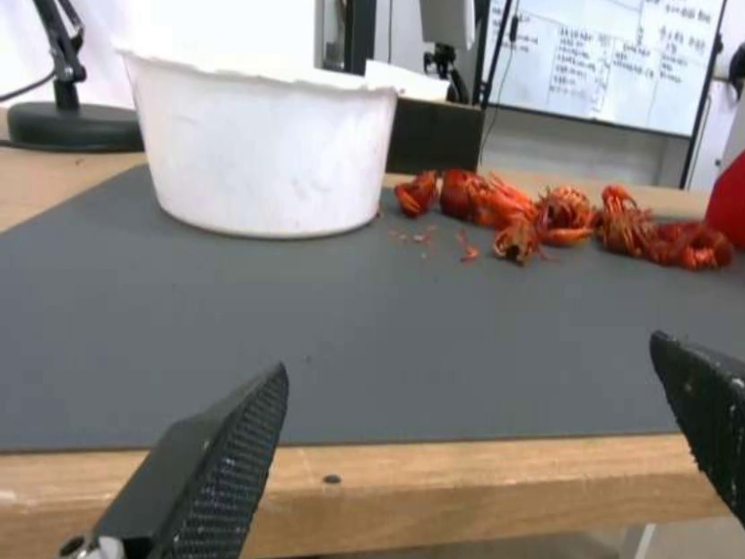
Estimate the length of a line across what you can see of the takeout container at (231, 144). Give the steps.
Physical size ≈ 18.3 cm
Opposite edges: (142, 136), (386, 159)
Apparent size = √((386 − 142)² + (159 − 136)²) = 245 px
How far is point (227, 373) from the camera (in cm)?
18.9
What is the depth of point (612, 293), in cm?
33.4
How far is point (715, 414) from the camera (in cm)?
9.2
